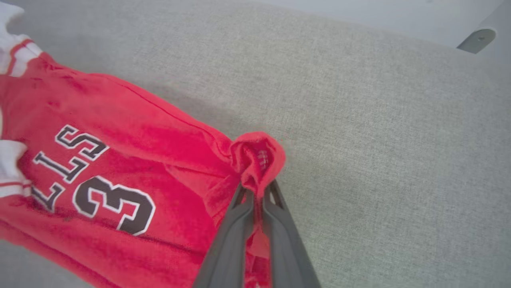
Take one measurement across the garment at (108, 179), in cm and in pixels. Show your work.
Real span ≈ 17.3 cm
Edge pixels: (72, 270), (145, 91)
Span in the image = √((145 − 72)² + (270 − 91)²) = 193 px
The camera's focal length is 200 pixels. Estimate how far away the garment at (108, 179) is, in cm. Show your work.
Distance from the camera = focal length × real span ÷ span in the image = 200 × 17.3 ÷ 193 = 17.9 cm
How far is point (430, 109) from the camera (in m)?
0.202
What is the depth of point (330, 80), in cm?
21.5
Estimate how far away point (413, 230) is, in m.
0.166
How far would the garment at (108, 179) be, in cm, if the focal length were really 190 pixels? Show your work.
Distance from the camera = focal length × real span ÷ span in the image = 190 × 17.3 ÷ 193 = 17.0 cm
